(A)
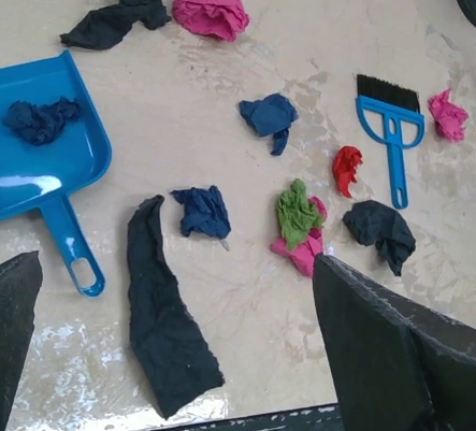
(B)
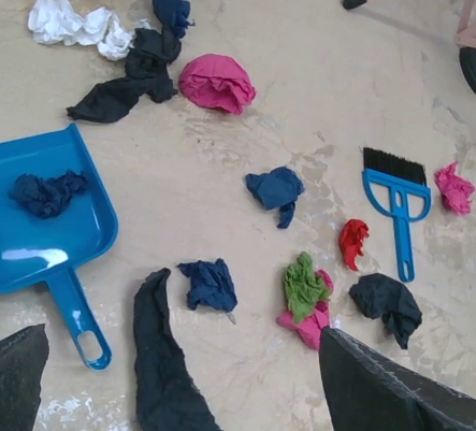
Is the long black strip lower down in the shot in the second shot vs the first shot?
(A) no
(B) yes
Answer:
(B) yes
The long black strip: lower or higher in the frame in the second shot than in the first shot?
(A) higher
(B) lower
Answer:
(B) lower
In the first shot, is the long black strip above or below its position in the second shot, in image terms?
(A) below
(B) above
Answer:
(B) above
